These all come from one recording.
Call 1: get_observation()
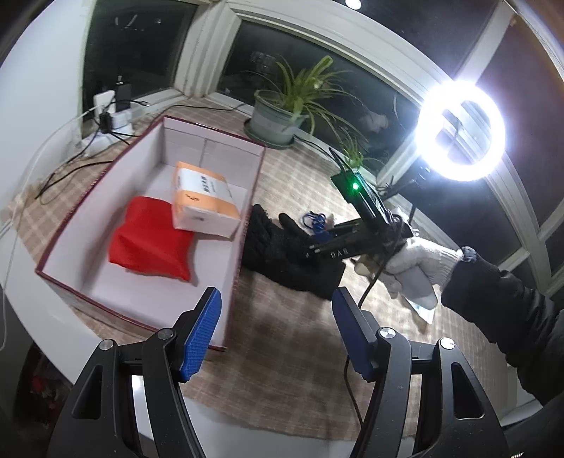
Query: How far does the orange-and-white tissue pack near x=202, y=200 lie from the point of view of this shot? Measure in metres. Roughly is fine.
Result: 0.25
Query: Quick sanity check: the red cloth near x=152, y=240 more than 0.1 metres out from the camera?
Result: yes
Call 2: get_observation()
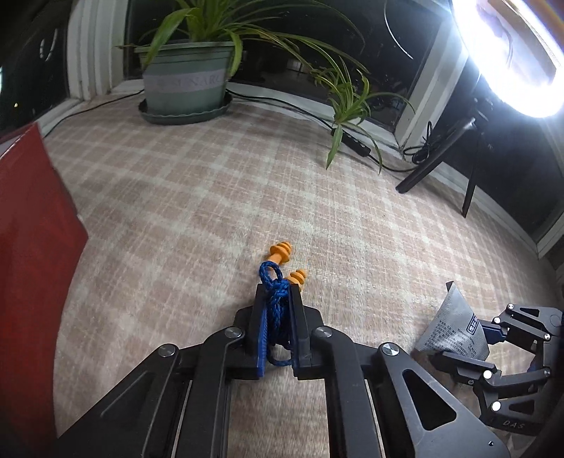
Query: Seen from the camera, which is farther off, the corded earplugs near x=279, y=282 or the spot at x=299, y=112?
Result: spot at x=299, y=112
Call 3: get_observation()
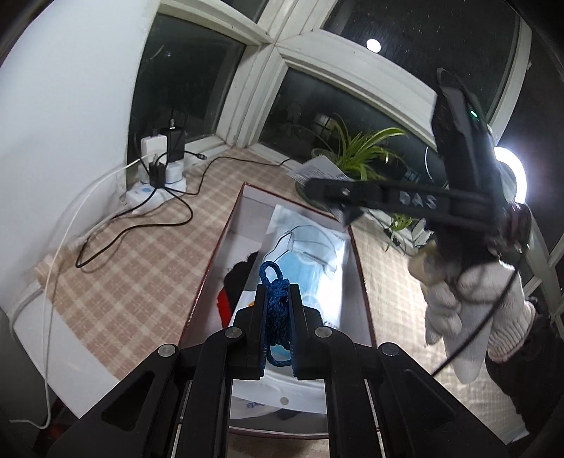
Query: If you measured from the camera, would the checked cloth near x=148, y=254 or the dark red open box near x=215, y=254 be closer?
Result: dark red open box
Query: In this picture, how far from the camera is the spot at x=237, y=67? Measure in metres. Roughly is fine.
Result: 0.48
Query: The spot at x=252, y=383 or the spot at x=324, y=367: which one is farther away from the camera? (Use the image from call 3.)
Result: spot at x=252, y=383
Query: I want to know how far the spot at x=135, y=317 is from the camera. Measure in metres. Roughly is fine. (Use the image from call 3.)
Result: 0.21
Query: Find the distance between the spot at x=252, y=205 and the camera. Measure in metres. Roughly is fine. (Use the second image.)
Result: 0.18
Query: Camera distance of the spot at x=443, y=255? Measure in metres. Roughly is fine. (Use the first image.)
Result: 0.19
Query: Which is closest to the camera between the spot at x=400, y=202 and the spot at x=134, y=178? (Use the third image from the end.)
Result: spot at x=134, y=178
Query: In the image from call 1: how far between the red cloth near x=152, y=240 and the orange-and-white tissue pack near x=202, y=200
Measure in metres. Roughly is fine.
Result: 0.08
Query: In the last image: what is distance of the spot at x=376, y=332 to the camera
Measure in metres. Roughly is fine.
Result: 0.33
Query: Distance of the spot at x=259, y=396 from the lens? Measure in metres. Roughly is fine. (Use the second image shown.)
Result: 0.09
